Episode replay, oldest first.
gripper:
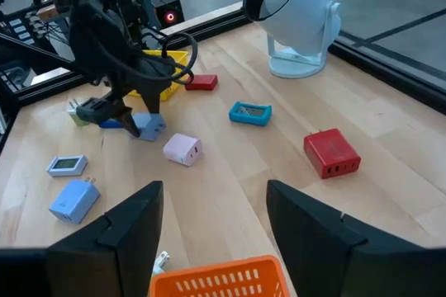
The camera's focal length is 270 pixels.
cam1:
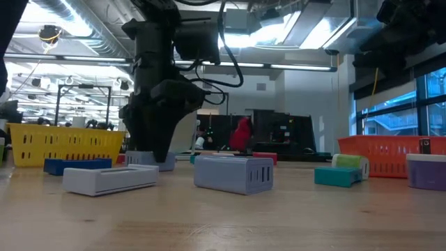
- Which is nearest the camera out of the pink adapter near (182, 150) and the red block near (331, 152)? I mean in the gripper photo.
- The red block.
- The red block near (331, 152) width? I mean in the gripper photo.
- ~5.0 centimeters.
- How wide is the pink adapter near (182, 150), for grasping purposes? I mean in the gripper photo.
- ~5.3 centimeters.
